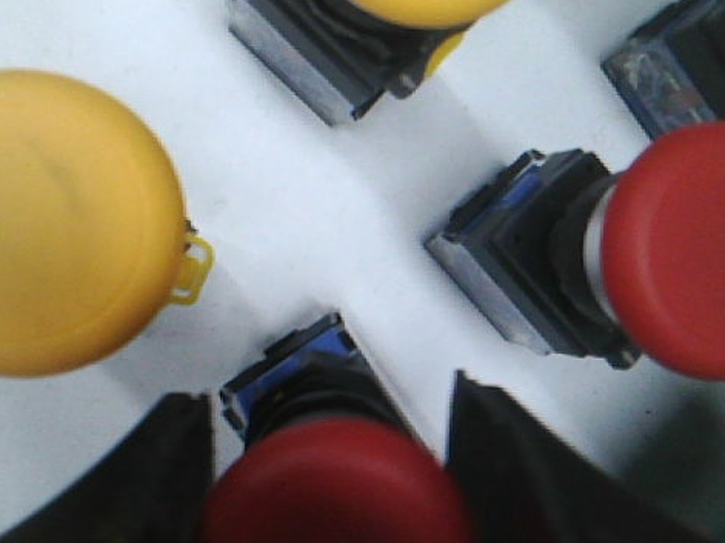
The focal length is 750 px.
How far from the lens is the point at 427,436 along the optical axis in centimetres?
18.4

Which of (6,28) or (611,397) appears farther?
(611,397)

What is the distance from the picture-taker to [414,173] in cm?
18.2

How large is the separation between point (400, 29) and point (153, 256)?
62mm

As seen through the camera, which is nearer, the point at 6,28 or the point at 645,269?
the point at 645,269

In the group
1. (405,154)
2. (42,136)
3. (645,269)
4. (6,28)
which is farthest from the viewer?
(405,154)

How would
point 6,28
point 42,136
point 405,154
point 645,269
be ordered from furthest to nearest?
1. point 405,154
2. point 6,28
3. point 645,269
4. point 42,136

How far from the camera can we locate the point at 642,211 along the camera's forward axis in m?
0.111

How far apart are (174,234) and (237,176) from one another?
77mm

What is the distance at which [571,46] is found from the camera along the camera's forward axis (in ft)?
0.629

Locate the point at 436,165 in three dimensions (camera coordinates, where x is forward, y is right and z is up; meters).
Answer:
(0.183, 0.018, 0.026)

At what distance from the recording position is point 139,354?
166 millimetres

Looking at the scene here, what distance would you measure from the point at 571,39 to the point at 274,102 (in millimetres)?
77

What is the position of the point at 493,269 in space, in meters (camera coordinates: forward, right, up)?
(0.155, 0.027, 0.000)

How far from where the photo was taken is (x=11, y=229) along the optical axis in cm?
8.9

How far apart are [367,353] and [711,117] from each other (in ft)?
0.309

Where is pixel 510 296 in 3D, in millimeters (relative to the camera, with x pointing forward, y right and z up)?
(159, 31, -5)

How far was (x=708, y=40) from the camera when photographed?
0.161 m

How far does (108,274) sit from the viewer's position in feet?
0.303

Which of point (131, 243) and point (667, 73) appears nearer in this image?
point (131, 243)

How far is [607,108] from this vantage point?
195 mm
